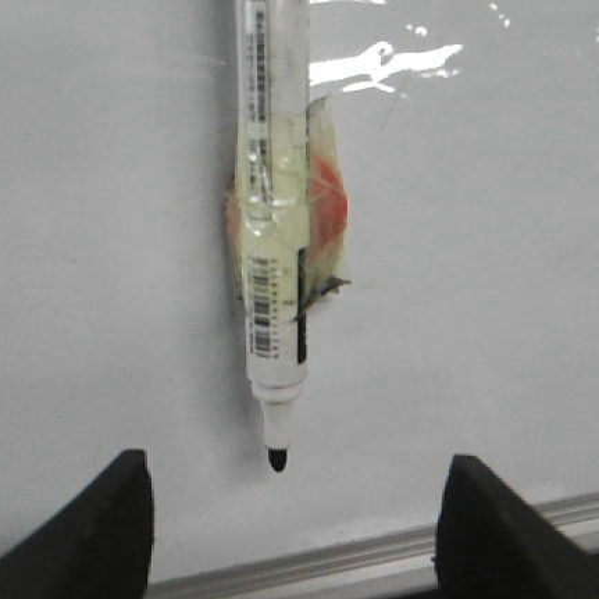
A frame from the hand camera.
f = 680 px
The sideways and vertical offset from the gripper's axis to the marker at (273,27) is 0.4 centimeters left and 7.6 centimeters up.
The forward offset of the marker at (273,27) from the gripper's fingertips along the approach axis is 5.5 centimeters.
